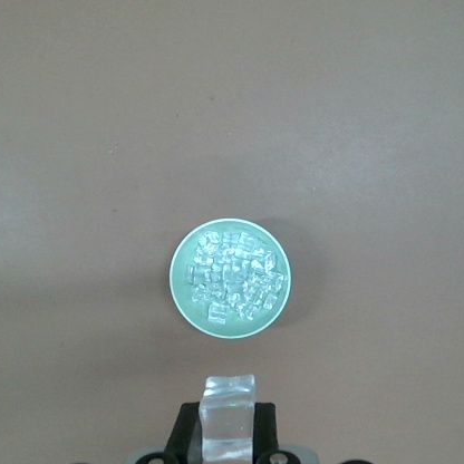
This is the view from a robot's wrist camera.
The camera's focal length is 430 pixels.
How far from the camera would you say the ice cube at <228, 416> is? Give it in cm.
14.4 cm or so.
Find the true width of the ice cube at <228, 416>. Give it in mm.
About 18 mm across.
